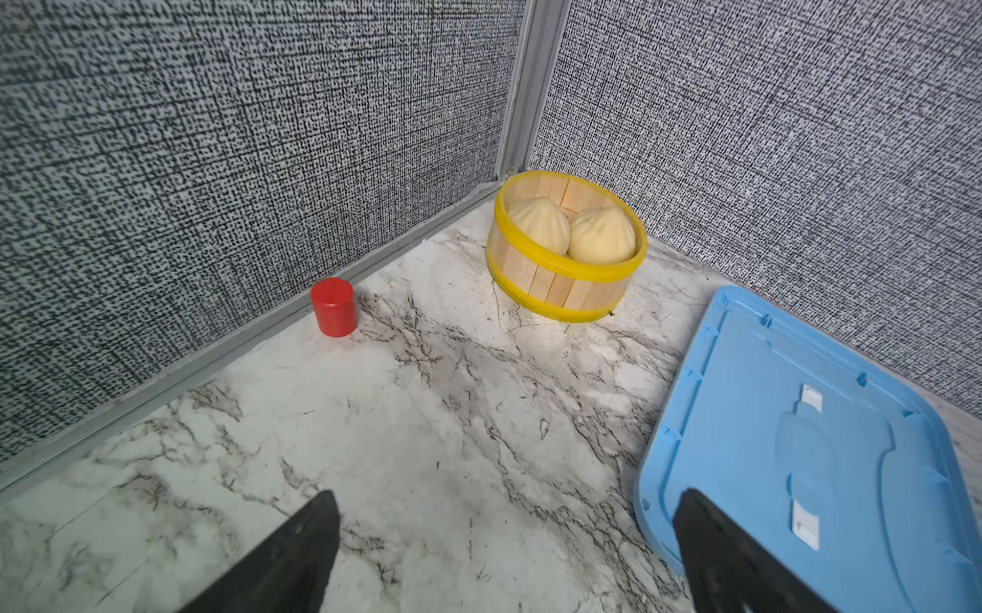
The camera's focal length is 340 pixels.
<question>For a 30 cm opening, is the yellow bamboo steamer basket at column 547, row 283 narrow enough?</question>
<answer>yep</answer>
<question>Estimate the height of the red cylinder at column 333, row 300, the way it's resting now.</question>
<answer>3.7 cm</answer>
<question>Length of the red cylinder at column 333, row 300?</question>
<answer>4.5 cm</answer>
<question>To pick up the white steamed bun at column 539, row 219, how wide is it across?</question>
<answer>4.1 cm</answer>
